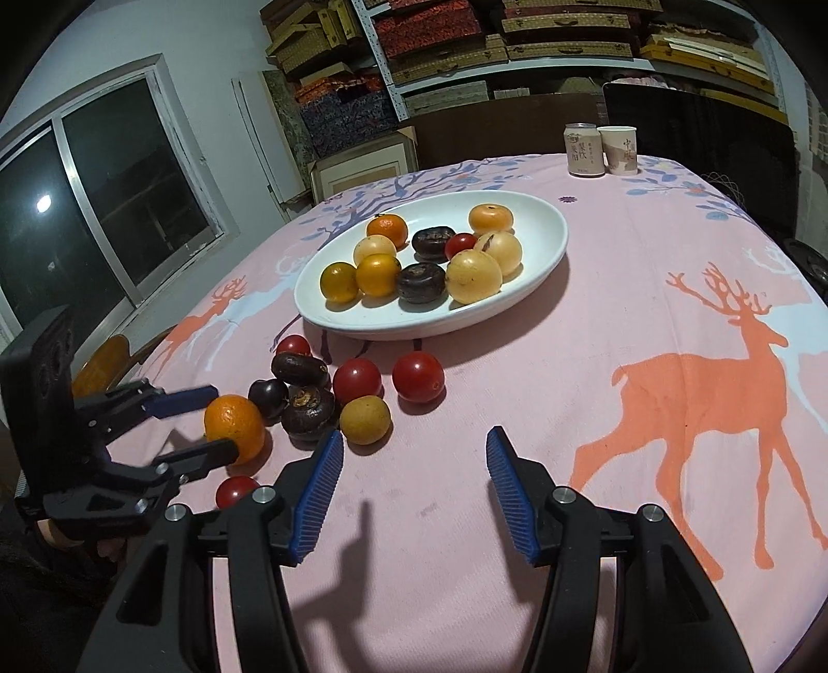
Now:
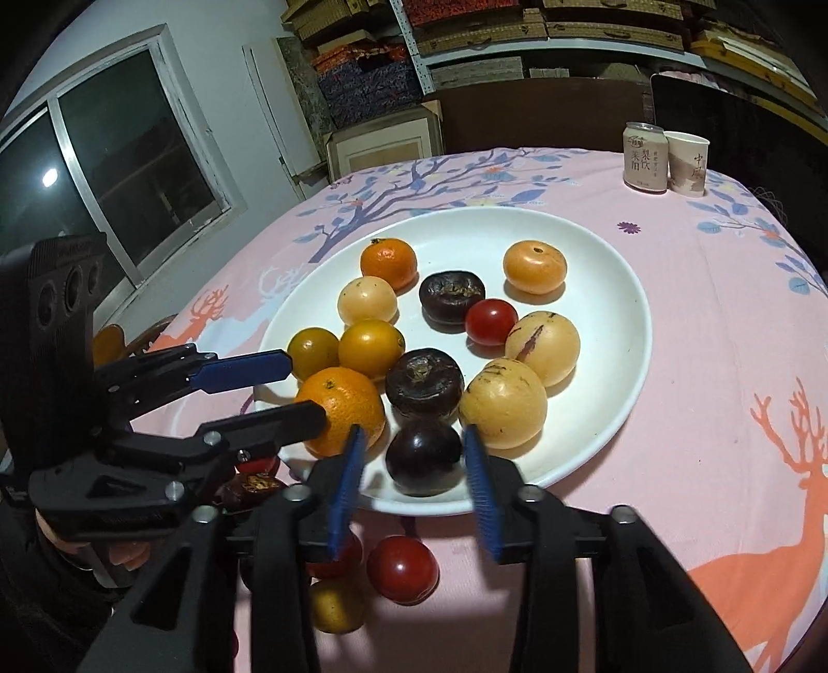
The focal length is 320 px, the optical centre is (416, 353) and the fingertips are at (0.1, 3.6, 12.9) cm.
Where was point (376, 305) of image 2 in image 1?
[382, 250]
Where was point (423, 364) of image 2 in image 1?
[419, 268]
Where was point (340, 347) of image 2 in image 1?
[357, 272]
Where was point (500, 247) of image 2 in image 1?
[466, 212]
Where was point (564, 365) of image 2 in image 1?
[512, 258]
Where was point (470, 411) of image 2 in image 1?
[452, 272]
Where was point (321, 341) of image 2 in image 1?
[346, 269]
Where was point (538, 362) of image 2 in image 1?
[494, 253]
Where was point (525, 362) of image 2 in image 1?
[484, 252]
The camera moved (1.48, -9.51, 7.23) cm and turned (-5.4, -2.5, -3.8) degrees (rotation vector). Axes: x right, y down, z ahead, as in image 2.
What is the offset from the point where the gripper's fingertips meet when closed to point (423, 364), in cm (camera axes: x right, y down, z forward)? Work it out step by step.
In image 1: (419, 268)
Lens distortion: small
Without the rotation = (419, 268) rotated by (5.4, 2.5, 3.8) degrees = (440, 235)
Shift in y = 235 - 364 = -129 px
Pixels from centre = 235 - 353 = -118 px
Depth = (focal length * move down - pixels from centre * move ahead) / shift = (320 * (-9.51) - (-118) * 7.23) / (-129) = (-3043.2 - (-853.14)) / (-129) = -2190.06 / (-129) = 17.0 cm
Right of the camera = (x - centre x) * depth / focal length = (423 - 416) * 17.0 / 320 = 0.4 cm
Down from the camera = (y - centre y) * depth / focal length = (364 - 353) * 17.0 / 320 = 0.6 cm
From the fingertips = (right, down, depth) - fingertips = (0.4, 0.6, 17.0) - (0.1, 3.6, 12.9) = (0.3, -3.0, 4.1) cm
Between the fingers? no
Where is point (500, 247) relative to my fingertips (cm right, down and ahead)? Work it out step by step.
In image 1: (466, 212)
Lens distortion: too large to triangulate
Estimated depth: about 25.4 cm
Right of the camera: about 7.1 cm
Down from the camera: about -8.9 cm
From the fingertips = (right, down, depth) - fingertips = (7.1, -8.9, 25.4) - (0.1, 3.6, 12.9) = (7.0, -12.5, 12.5) cm
Between the fingers? no
